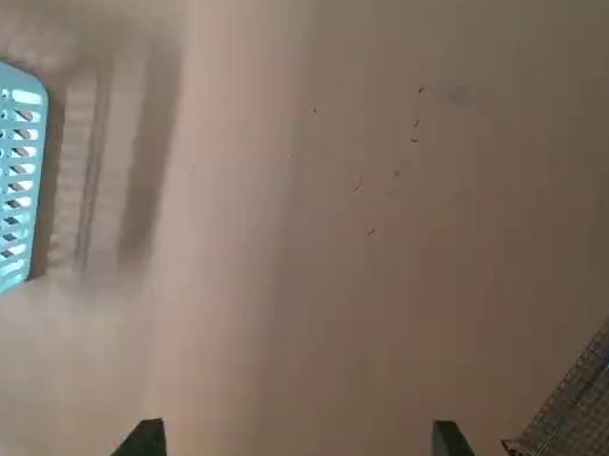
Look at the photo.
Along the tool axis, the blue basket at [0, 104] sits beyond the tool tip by 28.2 centimeters.
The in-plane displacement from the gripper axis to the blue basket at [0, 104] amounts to 29.7 centimeters to the left and 17.4 centimeters up.
